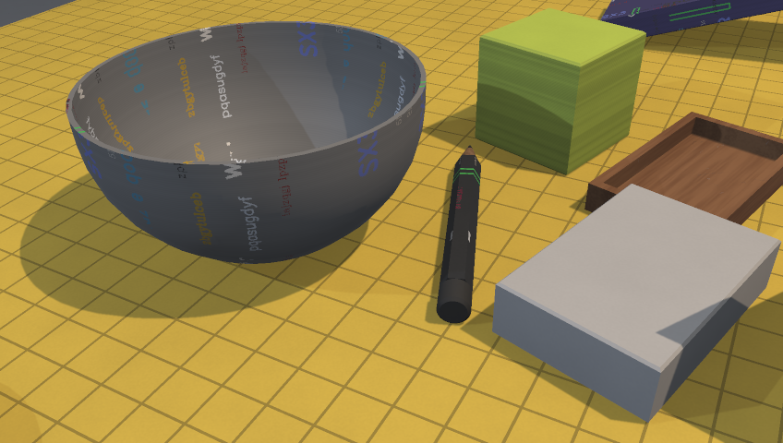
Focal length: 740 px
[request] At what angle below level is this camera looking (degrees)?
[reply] 34°
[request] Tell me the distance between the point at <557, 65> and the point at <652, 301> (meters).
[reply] 0.115 metres
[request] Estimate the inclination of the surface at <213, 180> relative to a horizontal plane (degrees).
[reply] 89°
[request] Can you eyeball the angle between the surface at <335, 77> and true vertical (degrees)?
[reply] 14°
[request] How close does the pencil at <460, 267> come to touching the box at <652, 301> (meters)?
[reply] 0.008 metres
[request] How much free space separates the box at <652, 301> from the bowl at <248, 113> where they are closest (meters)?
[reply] 0.046 metres
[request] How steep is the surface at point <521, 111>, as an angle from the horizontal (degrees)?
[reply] 90°
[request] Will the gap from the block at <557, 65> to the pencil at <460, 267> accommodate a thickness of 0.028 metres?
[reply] no
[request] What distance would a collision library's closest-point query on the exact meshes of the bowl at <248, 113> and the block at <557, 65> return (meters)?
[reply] 0.050 metres
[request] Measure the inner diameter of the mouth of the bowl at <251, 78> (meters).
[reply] 0.114 metres
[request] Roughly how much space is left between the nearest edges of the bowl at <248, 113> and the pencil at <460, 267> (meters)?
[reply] 0.024 metres
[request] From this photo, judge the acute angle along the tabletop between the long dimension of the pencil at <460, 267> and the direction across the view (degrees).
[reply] 82°
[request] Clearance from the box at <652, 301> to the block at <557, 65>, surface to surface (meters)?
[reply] 0.041 metres
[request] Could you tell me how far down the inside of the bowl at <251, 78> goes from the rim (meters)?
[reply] 0.056 metres
